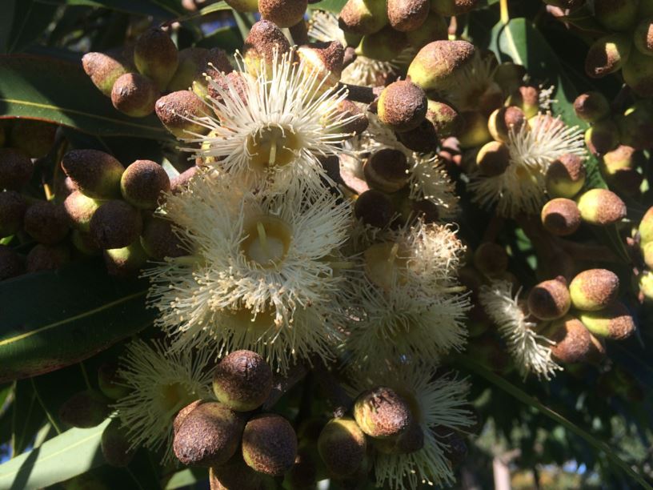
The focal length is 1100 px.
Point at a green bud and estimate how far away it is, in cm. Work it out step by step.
Location: (609, 322)
Edge pixels: (578, 317), (634, 324)
Span in pixels = sqrt((634 - 578)^2 + (324 - 317)^2) = 56 px
Actual span ≈ 1.2 cm
Depth = focal length * actual span / span in pixels = 1100 * 1.2 / 56 = 23.6 cm
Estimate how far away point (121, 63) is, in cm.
23.0
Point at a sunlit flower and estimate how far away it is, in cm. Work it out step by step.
Location: (254, 269)
Edge pixels: (148, 274), (337, 266)
Span in pixels = sqrt((337 - 148)^2 + (274 - 266)^2) = 189 px
Actual span ≈ 3.8 cm
Depth = focal length * actual span / span in pixels = 1100 * 3.8 / 189 = 22.1 cm
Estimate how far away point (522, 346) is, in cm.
25.7
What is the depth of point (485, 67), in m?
0.25
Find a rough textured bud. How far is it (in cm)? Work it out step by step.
Location: (208, 435)
Edge pixels: (177, 458), (238, 414)
Span in pixels = sqrt((238 - 177)^2 + (458 - 414)^2) = 75 px
Actual span ≈ 1.4 cm
Depth = focal length * actual span / span in pixels = 1100 * 1.4 / 75 = 20.5 cm
